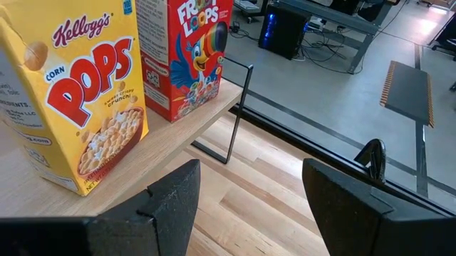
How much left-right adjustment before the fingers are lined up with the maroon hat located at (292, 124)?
No maroon hat visible
